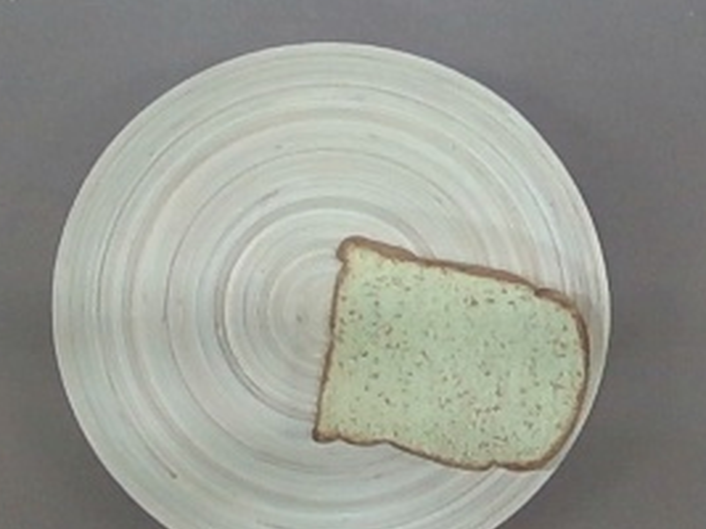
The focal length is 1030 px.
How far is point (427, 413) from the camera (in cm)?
55.5
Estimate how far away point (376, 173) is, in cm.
55.2
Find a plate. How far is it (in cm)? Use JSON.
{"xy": [207, 223], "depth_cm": 55.7}
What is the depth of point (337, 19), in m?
0.556
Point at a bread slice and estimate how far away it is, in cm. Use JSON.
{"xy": [453, 366], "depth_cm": 54.9}
